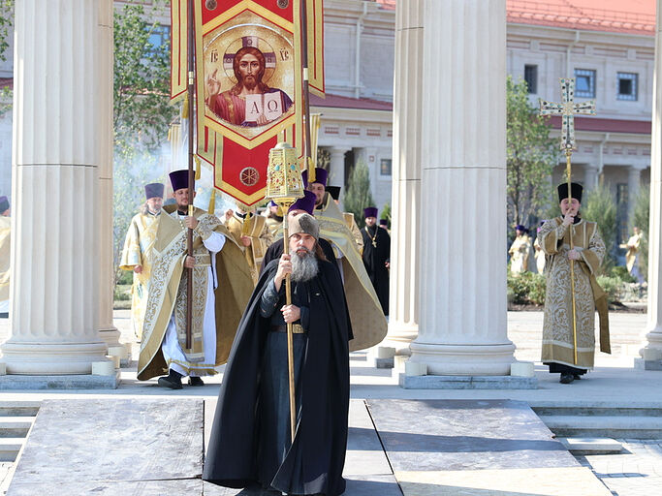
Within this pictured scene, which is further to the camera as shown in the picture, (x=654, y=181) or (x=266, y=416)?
(x=654, y=181)

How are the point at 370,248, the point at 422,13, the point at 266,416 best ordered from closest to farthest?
the point at 266,416, the point at 422,13, the point at 370,248

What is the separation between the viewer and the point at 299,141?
39.6 ft

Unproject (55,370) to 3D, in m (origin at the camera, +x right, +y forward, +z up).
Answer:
(-2.42, 10.82, -1.08)

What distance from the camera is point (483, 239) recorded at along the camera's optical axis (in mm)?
11338

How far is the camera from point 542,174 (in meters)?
40.1

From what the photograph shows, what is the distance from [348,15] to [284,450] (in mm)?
35872

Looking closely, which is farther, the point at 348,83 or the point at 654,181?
the point at 348,83

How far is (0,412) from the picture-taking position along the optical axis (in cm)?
982

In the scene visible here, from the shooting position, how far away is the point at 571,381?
12255 millimetres

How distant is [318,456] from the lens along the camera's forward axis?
769 cm

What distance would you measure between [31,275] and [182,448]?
9.28ft

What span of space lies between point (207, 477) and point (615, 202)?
1599 inches

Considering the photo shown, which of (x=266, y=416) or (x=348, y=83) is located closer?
(x=266, y=416)

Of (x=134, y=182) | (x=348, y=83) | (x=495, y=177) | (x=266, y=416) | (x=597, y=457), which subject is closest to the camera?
(x=266, y=416)

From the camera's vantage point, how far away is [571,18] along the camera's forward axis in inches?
1903

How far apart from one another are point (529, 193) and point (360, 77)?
7050mm

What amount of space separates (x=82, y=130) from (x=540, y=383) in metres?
4.98

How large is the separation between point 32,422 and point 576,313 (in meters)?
5.69

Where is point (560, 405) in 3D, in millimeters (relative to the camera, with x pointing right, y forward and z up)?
(1920, 10458, -1317)

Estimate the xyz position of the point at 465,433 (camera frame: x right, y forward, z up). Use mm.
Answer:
(1028, 9519, -1417)

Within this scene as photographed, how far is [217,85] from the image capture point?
1205cm

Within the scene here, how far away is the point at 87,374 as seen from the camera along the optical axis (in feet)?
35.9
